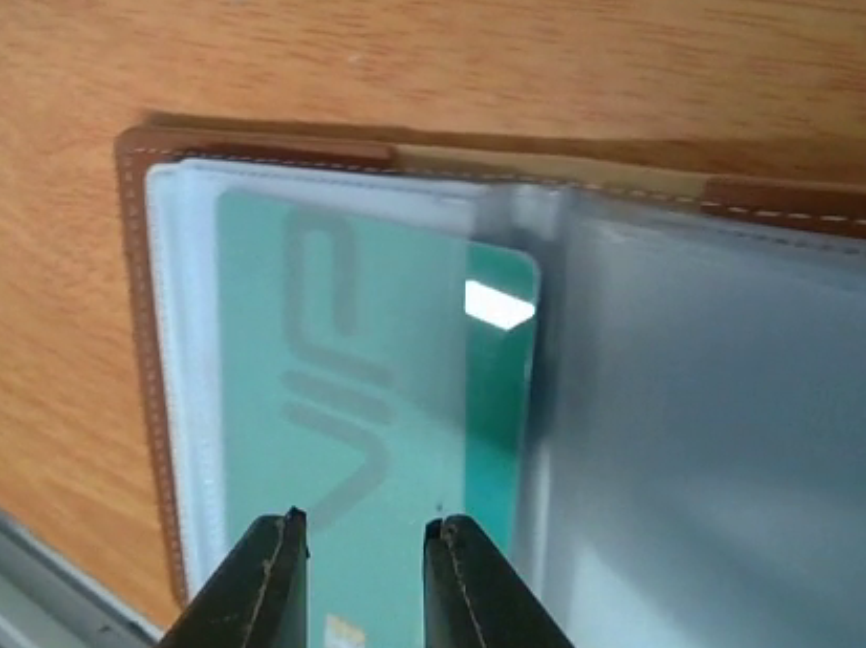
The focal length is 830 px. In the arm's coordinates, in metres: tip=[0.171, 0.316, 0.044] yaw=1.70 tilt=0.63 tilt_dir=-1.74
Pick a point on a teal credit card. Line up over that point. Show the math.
Teal credit card: pixel (376, 336)
Spot straight below the gripper: (465, 470)
Gap right in the image: about -0.015 m
Gap up in the image: about 0.016 m
Image right, in the arm's axes = (cos(yaw), sin(yaw)) = (cos(1.70), sin(1.70)) = (-0.129, 0.992)
Image up, in the arm's axes = (-sin(yaw), cos(yaw)) = (-0.992, -0.129)
Move = gap right * image right + gap up * image up = -0.015 * (-0.129, 0.992) + 0.016 * (-0.992, -0.129) = (-0.014, -0.017) m
Target = tip + move = (0.171, 0.316) + (-0.014, -0.017) = (0.157, 0.299) m
Distance to move = sqrt((-0.014)^2 + (-0.017)^2) = 0.022 m
Lined up before moving (within 0.02 m)? 0.022 >= 0.02, so no
